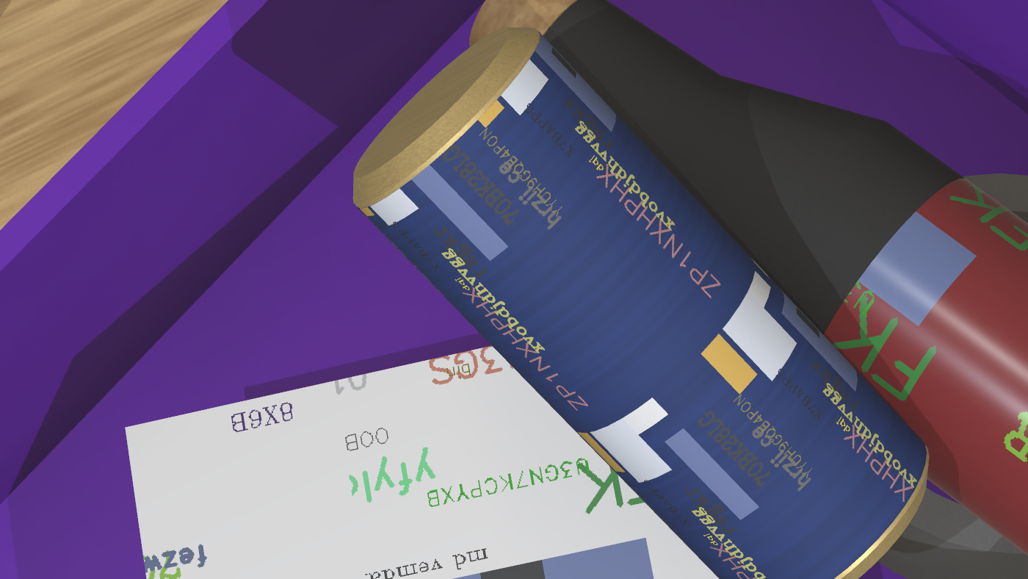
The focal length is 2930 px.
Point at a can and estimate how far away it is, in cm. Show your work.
Location: (639, 317)
Edge pixels: (419, 90), (877, 560)
Size in pixels = √((877 - 419)² + (560 - 90)²) = 656 px
True size ≈ 14.0 cm
Distance = focal length · true size / size in pixels = 2930 · 14.0 / 656 = 62.5 cm
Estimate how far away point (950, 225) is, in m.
0.649
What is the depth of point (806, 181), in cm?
65.4
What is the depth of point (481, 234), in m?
0.597
